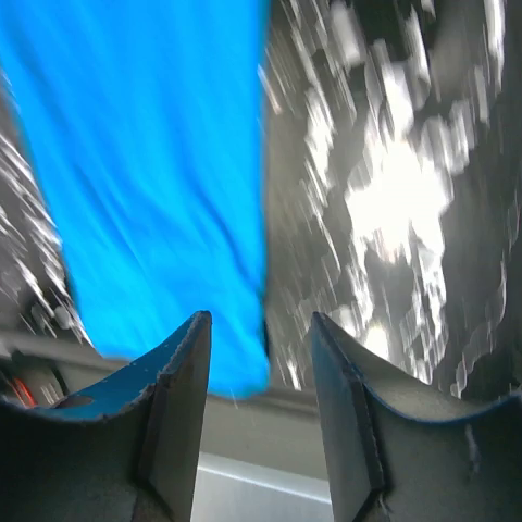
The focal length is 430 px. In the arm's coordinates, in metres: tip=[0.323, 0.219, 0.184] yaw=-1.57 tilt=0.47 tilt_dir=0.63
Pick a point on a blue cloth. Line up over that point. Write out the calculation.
Blue cloth: pixel (137, 92)
Spot straight below the gripper: (332, 179)
Offset right in the image ≈ -0.135 m
Offset up in the image ≈ 0.054 m
Image right, in the arm's axes = (cos(yaw), sin(yaw)) = (cos(-1.57), sin(-1.57)) = (0.001, -1.000)
Image up, in the arm's axes = (-sin(yaw), cos(yaw)) = (1.000, 0.001)
Move = offset right · image right + offset up · image up = -0.135 · (0.001, -1.000) + 0.054 · (1.000, 0.001) = (0.054, 0.135) m
New position = tip + move = (0.323, 0.219) + (0.054, 0.135) = (0.377, 0.354) m
Length of the move = √(0.054² + 0.135²) = 0.145 m
Lined up already (within 0.02 m)? 0.145 ≥ 0.02, so no
